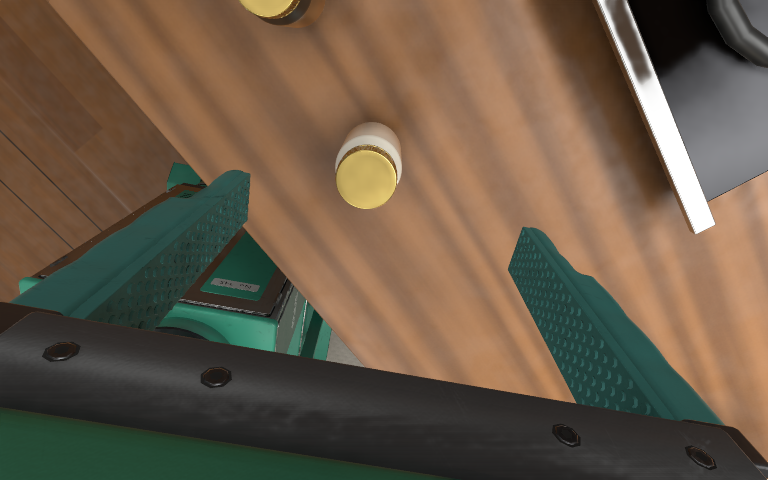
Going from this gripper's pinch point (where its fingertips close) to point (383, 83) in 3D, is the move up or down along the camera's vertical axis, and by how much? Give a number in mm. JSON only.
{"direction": "up", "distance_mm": 135}

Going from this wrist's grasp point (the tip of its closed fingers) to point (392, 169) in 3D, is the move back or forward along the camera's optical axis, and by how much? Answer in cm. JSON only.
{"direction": "forward", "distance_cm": 12.1}

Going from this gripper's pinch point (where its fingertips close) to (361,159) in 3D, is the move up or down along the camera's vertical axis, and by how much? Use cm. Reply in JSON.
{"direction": "up", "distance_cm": 5.2}

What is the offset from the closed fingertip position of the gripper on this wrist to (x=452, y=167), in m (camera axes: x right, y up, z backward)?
(0.067, 0.063, -0.221)

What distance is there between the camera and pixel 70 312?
3.63 inches

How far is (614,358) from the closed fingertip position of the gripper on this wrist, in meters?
0.12

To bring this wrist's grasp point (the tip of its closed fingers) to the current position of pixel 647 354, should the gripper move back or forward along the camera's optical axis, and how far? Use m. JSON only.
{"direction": "back", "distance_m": 0.086}

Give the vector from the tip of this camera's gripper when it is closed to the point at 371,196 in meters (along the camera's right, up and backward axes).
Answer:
(-0.010, 0.026, -0.130)

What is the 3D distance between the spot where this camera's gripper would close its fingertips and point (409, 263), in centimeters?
27.0

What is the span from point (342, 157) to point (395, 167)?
0.137 ft

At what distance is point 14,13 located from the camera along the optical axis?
1230mm

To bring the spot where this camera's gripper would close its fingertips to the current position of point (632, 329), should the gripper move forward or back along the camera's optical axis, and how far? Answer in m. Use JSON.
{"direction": "back", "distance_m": 0.075}

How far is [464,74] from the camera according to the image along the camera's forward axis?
0.39 meters

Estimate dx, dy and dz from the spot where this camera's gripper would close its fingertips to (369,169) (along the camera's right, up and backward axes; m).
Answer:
(-0.011, 0.045, -0.121)

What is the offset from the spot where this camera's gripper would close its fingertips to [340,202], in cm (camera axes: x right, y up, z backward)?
(-4.5, 3.0, -23.9)

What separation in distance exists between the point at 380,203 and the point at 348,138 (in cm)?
7.0

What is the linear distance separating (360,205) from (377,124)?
3.88 inches

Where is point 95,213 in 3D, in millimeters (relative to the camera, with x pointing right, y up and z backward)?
(-982, 90, -1481)

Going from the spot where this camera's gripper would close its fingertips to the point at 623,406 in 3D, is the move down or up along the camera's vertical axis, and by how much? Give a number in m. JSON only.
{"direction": "down", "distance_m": 0.051}

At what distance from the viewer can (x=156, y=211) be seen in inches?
5.62
